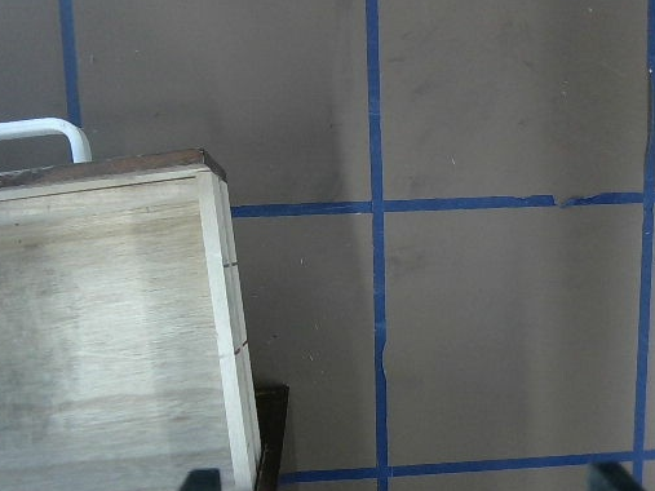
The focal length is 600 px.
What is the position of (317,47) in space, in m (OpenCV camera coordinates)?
(-0.008, -0.161, 0.492)

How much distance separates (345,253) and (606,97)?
0.258 metres

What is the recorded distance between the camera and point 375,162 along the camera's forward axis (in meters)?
0.504

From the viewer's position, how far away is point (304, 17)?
49.0cm

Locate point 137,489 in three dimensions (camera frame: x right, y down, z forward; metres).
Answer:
(-0.126, 0.161, 0.399)

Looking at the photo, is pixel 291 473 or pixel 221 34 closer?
pixel 221 34

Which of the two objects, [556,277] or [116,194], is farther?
[556,277]

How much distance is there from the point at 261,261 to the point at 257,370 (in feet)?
0.313

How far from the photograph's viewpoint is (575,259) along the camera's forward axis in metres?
0.516

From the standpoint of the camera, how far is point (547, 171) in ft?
1.663

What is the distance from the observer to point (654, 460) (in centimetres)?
53.9

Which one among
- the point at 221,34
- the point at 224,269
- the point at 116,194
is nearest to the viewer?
the point at 224,269

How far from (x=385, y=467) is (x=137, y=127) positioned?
0.363 m

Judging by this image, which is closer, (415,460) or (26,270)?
(26,270)

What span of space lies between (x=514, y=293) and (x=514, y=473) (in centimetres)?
16.8

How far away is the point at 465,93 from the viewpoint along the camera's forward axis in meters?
0.499

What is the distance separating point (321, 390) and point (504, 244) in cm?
20.5

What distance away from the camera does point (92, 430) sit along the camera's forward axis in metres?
0.397

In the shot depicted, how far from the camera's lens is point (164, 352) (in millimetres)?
399

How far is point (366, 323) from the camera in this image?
1.704 ft

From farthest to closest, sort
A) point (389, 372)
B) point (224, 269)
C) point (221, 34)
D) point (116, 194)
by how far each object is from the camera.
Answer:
point (389, 372)
point (221, 34)
point (116, 194)
point (224, 269)

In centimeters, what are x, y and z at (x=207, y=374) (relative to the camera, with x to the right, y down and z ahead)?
(-7.9, 8.5, 40.0)

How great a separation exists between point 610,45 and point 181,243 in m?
0.384
